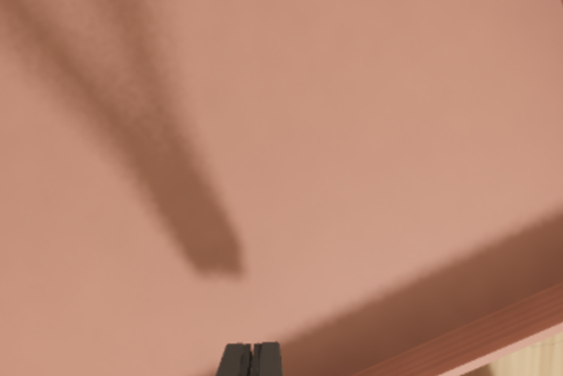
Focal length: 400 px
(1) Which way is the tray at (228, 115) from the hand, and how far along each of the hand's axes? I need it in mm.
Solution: 7 millimeters left; 64 millimeters up; 19 millimeters forward.
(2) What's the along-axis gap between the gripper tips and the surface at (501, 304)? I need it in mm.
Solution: 14 millimeters.
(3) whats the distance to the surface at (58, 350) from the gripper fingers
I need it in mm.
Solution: 69 millimeters.
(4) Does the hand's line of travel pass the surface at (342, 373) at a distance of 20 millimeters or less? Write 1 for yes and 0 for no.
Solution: 0
